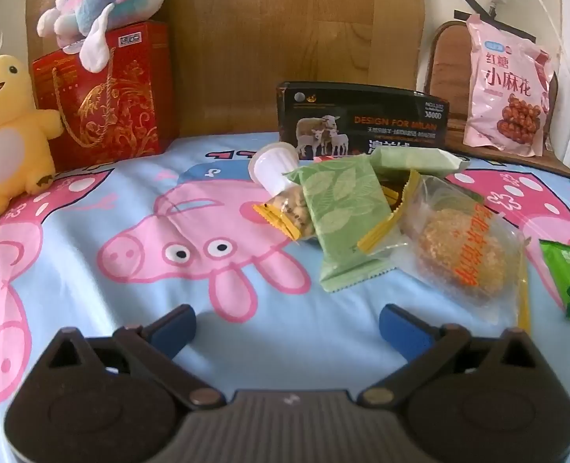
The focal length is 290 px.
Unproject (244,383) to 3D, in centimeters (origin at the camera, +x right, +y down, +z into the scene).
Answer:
(-1.8, 6.7, 11.6)

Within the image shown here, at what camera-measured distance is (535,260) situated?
6.68 inches

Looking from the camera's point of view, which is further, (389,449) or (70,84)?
(70,84)

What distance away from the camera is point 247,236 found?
0.204m

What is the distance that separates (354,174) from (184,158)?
0.237 m

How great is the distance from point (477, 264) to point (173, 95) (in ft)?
1.513

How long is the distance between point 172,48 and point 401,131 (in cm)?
37.4

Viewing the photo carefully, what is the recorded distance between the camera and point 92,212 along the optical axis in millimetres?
239

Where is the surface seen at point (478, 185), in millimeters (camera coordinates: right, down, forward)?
(217, -53, 274)

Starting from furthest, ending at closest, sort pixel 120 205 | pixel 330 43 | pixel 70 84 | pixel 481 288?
pixel 330 43, pixel 70 84, pixel 120 205, pixel 481 288

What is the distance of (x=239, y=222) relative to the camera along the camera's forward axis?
0.719 feet

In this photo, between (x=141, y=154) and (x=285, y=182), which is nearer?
(x=285, y=182)

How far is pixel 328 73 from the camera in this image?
425mm

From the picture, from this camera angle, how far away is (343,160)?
187 millimetres

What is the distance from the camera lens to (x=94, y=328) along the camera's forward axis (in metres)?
0.132

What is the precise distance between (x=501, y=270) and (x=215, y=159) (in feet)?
1.010

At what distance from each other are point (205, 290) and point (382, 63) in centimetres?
45.3

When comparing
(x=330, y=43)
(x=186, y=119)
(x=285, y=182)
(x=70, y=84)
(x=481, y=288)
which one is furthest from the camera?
(x=186, y=119)

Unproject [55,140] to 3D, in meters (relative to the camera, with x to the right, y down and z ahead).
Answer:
(-0.350, -0.142, 0.328)

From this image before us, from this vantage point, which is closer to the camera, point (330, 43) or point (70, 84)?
point (70, 84)

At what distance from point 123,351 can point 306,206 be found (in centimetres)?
14.5

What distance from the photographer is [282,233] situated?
8.11 inches

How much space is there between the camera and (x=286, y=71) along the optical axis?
1.381ft
